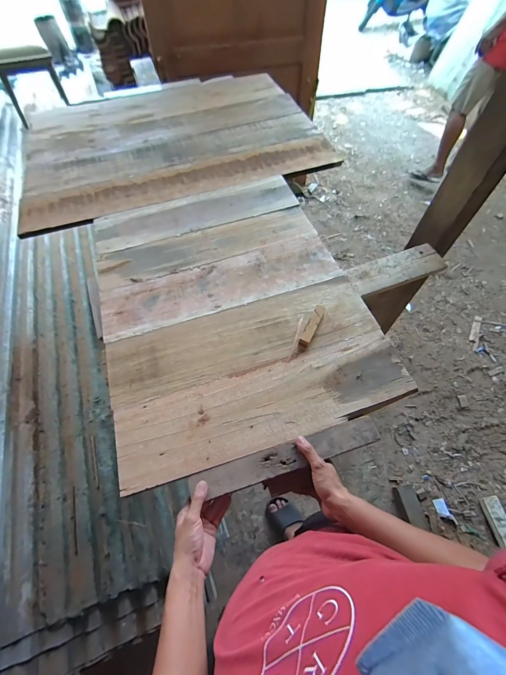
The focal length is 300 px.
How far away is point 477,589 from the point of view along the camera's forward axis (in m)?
0.225

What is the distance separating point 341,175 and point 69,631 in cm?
306.2

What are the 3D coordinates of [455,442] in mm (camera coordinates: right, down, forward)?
(958, 496, 1440)

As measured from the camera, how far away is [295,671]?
0.236 meters

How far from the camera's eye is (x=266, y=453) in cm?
62.2

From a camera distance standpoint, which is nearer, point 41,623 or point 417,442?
point 41,623

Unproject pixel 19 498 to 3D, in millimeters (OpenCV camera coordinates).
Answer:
(-821, 567, 1071)

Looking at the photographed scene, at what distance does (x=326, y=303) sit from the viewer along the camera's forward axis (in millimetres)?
802

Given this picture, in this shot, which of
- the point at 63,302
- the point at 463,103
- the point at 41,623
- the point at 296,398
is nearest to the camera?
the point at 296,398

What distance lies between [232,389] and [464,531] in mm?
1313

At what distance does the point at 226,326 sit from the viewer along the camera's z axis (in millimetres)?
787

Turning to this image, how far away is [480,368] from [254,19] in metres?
2.320

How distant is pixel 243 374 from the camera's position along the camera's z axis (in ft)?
2.339

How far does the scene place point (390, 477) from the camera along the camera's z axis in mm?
1393

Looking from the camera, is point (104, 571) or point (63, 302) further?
point (63, 302)

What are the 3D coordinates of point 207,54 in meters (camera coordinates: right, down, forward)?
(-0.273, -1.692, 1.818)

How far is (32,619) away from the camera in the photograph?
2.953 ft

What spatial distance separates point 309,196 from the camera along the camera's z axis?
245.9 cm

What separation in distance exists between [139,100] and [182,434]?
1.574 metres

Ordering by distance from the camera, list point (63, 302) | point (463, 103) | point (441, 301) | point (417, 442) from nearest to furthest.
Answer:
point (417, 442) < point (63, 302) < point (441, 301) < point (463, 103)

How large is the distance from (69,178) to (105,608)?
148.7 cm

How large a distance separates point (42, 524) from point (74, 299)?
3.601 feet

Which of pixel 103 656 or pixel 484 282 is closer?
pixel 103 656
